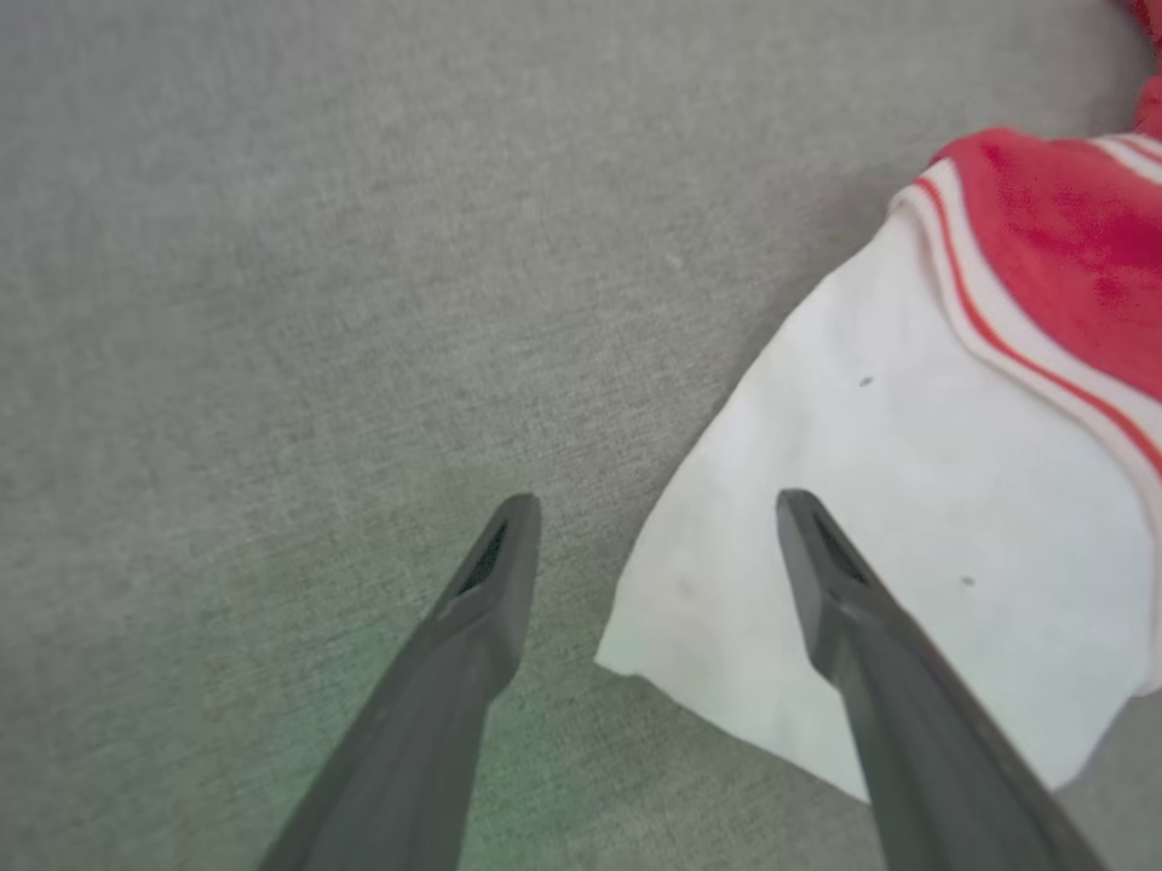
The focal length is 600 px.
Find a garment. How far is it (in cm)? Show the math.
Location: (1093, 397)
Edge pixels: (976, 134), (1085, 759)
Apparent size = √((1085 - 976)² + (759 - 134)²) = 634 px
Real size ≈ 14.9 cm
Depth = focal length · real size / apparent size = 600 · 14.9 / 634 = 14.1 cm
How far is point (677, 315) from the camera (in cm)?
15.2
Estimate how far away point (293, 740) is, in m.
0.11
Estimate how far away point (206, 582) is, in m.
0.12
